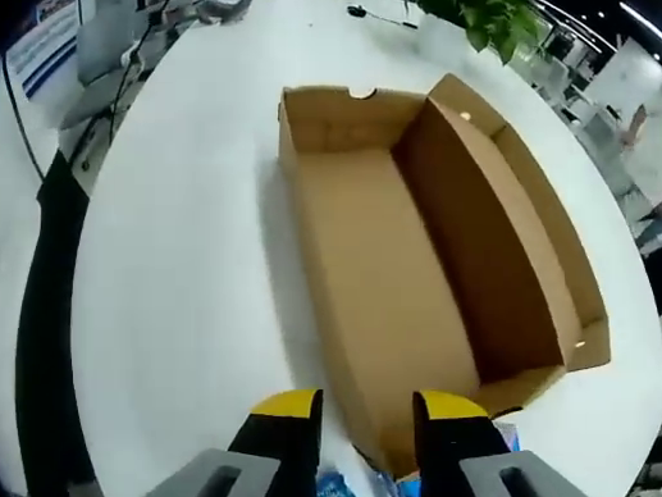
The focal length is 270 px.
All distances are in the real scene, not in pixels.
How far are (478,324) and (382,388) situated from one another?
0.345ft

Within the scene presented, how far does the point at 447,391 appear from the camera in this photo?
193 millimetres

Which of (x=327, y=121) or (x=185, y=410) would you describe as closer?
(x=185, y=410)

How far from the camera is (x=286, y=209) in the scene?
0.255m

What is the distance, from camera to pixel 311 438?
0.238ft

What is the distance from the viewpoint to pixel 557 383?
206 millimetres

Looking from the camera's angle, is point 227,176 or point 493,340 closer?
point 493,340

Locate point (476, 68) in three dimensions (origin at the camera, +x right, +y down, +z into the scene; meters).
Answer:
(0.417, -0.563, 0.596)

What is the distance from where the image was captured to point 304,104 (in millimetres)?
224

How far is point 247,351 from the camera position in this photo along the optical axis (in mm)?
192

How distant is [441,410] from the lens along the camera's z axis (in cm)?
8.2

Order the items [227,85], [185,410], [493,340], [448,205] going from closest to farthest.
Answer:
1. [185,410]
2. [493,340]
3. [448,205]
4. [227,85]

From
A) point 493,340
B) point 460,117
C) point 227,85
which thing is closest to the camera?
point 493,340

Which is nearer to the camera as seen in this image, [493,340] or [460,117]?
[493,340]

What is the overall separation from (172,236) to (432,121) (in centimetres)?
27.9

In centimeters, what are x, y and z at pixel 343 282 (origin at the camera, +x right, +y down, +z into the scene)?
(1.1, 2.9, 22.6)

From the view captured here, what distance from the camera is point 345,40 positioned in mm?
499

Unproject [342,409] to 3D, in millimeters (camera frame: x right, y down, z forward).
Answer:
(6, 118, 175)

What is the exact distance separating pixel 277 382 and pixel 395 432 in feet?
0.325

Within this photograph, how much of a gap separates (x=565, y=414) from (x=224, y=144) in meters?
0.533

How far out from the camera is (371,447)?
0.110 metres

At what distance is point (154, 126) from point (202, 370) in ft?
1.069

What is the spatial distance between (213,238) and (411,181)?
21.5 centimetres
